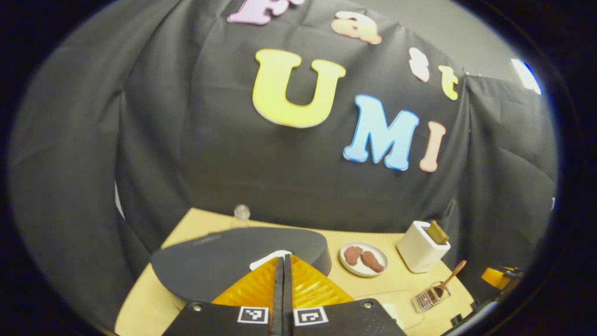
[request] How far apart are the surface at (300, 182) and the surface at (220, 117) in real space, point to point? Report lengths in centimeters. Number only.
[reply] 32.9
[request] How far away does the surface at (220, 117) sit from the point where this was shot? Report lengths in centimeters. Number only.
[reply] 49.2
[request] Does the surface at (231, 176) fall at a range of less than 100 centimeters from the camera? Yes or no?
[reply] yes
[request] Need depth of the surface at (380, 255) from the camera. Report lengths in centimeters. Number only.
[reply] 44.1
[request] Okay, the surface at (183, 210) versus the surface at (419, 278): which one's closer to the camera?
[reply] surface at (419, 278)
[request] how far away is the surface at (279, 192) from the camera in this shot
Report lengths in centimeters. Number only.
[reply] 57.5
[request] How far is the surface at (300, 182) from where the picture was taken? Report lengths in centimeters. Number only.
[reply] 56.8
